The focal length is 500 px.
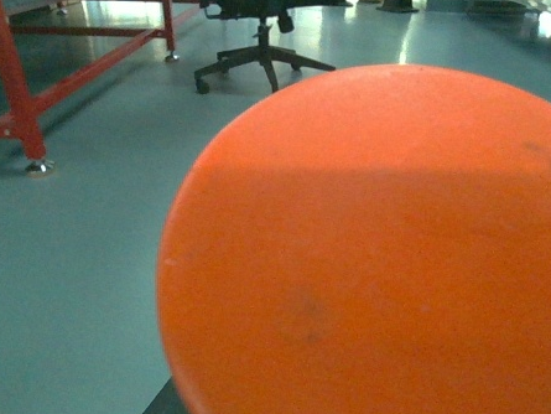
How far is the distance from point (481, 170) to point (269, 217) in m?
0.033

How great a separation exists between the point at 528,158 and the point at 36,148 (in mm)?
1591

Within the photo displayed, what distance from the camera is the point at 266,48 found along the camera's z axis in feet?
7.212

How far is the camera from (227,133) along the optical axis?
0.271 feet

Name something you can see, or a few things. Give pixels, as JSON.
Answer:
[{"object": "capacitor", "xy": [427, 283]}]

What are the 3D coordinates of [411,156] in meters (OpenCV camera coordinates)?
(0.021, -0.008, 0.075)

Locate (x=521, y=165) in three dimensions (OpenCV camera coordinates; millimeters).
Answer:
(37, -6, 72)

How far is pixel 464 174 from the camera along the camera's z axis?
0.240 feet

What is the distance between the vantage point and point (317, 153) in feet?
0.255

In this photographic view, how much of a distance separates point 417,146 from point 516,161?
0.015 meters

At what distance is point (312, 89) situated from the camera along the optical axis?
83 millimetres

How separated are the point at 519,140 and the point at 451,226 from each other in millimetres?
18

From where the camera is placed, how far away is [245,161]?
78 millimetres

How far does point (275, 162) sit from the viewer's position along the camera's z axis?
78 mm

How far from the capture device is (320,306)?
0.223 ft
